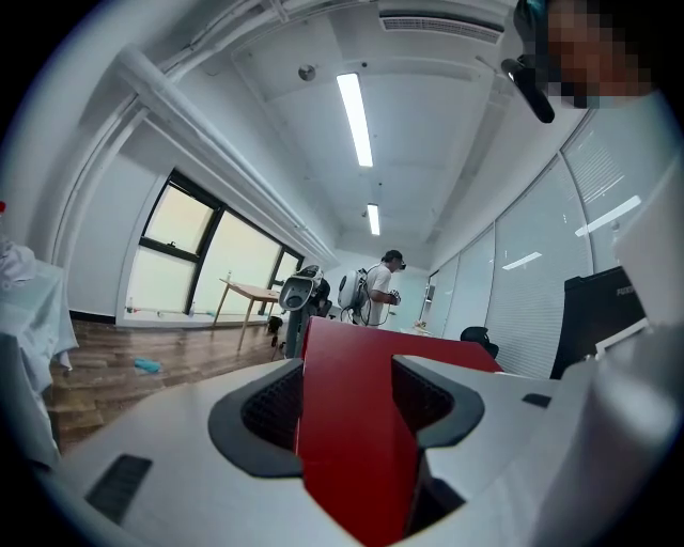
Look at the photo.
[request] Camera-wise, the spot at [252, 182] or the spot at [244, 207], which is closer?
[reply] The spot at [252, 182]
[request] Need depth of the spot at [437, 217] from the camera.
[reply] 10.2 feet
[request] The spot at [483, 272] — depth?
[reply] 5.0 feet
